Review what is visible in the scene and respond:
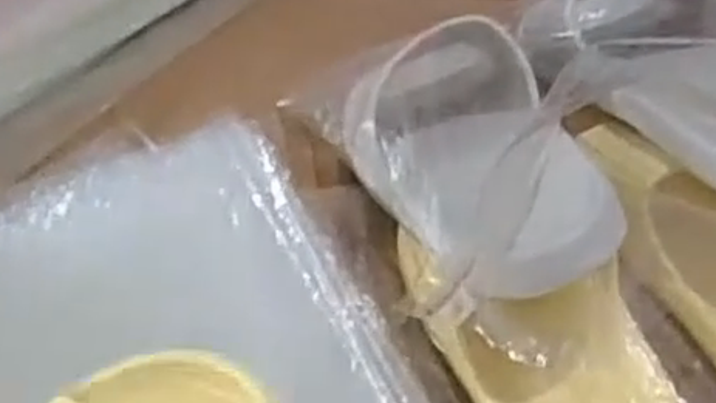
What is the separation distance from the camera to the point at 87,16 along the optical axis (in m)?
0.72

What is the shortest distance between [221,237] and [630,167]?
0.22 m

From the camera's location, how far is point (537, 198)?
0.47 meters

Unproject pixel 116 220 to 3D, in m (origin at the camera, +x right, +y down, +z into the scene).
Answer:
(-0.131, 0.010, 0.583)

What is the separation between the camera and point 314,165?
2.070 feet

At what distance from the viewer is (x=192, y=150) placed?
59.2 cm

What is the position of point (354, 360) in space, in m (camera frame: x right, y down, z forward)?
(-0.001, 0.077, 0.503)

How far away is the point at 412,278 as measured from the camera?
0.52 m

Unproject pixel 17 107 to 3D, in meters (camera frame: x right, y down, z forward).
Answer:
(-0.217, -0.062, 0.686)

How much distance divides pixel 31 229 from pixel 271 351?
0.17 m

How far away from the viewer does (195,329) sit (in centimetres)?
53.7

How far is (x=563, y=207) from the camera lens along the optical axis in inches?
17.90

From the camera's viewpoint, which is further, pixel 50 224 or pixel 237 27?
pixel 237 27

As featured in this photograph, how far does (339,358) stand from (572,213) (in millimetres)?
138

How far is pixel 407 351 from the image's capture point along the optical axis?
0.50m

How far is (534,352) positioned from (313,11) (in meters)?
0.36

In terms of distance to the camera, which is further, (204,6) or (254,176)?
(204,6)

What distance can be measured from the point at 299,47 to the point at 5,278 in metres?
0.26

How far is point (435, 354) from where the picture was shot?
49.9cm

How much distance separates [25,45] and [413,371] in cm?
37.0

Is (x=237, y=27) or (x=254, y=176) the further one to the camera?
(x=237, y=27)
